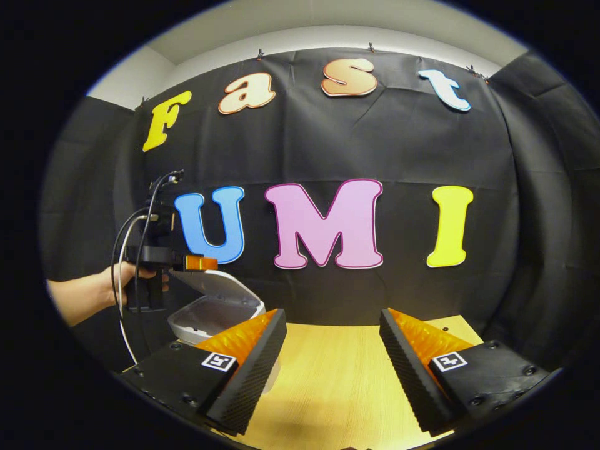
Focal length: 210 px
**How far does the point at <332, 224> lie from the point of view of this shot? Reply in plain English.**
From the viewpoint of this photo, the point at <332, 224> is 0.630m away.

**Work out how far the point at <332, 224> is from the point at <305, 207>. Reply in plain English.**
The distance from the point at <332, 224> to the point at <305, 207> is 0.107m.

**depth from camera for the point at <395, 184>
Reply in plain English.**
Measured from the camera, the point at <395, 184> is 0.580m away.

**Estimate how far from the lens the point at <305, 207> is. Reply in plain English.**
The range from the camera to the point at <305, 207> is 0.641m.

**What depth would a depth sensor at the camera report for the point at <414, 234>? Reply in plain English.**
In this image, the depth of the point at <414, 234> is roughly 0.582m.

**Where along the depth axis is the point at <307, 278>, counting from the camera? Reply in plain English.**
From the viewpoint of this photo, the point at <307, 278> is 0.675m away.

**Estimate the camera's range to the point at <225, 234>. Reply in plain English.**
Relative to the camera, the point at <225, 234> sits at a depth of 0.724m.

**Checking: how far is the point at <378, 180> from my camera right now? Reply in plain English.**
Measured from the camera, the point at <378, 180> is 0.590m away.

